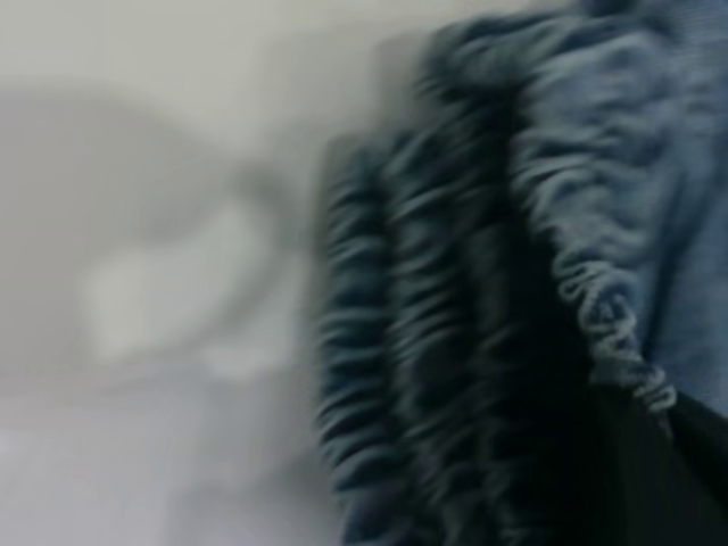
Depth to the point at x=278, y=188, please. 0.162 meters
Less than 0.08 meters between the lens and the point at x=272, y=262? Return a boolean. false
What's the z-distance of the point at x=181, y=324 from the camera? 0.153 meters
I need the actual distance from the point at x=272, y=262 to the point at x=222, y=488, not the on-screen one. 0.053 meters
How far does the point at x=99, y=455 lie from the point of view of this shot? 0.146 meters
